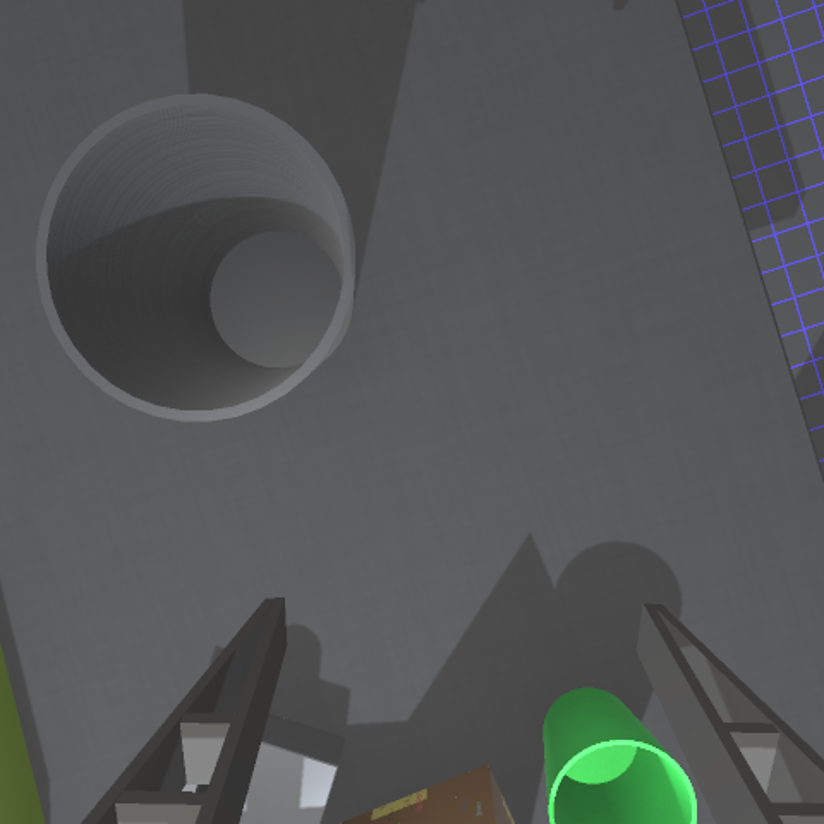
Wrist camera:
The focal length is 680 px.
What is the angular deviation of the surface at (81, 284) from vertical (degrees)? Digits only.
8
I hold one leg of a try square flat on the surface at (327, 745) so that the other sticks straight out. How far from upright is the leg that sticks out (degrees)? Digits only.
90
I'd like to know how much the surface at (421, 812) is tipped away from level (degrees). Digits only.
90
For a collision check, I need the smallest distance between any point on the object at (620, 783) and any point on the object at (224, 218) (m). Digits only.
0.159
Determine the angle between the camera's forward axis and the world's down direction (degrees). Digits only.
4
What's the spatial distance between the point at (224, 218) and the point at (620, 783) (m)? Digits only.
0.274
